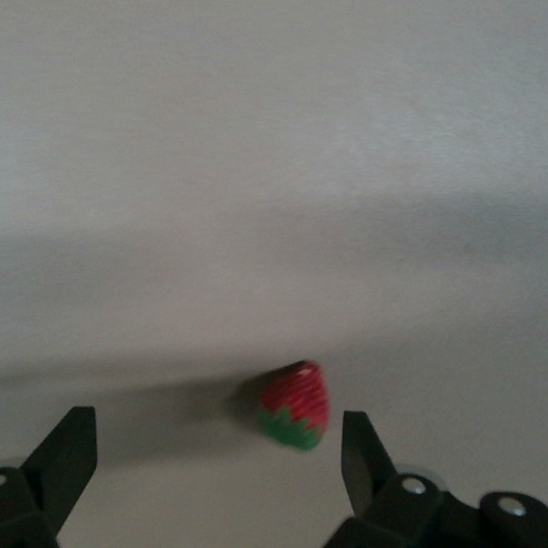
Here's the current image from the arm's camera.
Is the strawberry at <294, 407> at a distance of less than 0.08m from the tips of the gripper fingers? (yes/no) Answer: Yes
